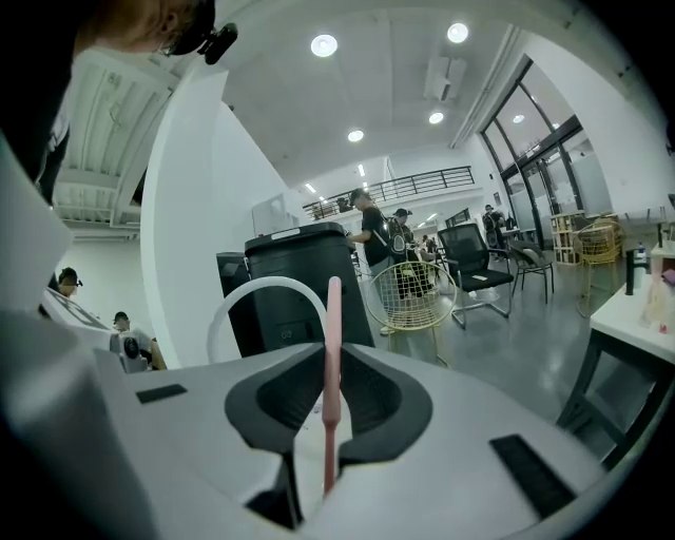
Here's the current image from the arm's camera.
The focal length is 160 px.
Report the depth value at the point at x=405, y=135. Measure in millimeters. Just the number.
4389
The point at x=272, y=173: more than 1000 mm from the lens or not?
yes
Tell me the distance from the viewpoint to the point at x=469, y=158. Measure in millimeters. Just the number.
4118
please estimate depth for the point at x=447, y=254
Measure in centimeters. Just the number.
148.9
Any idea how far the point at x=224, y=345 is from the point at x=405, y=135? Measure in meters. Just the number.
6.895
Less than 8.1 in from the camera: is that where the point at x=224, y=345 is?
no
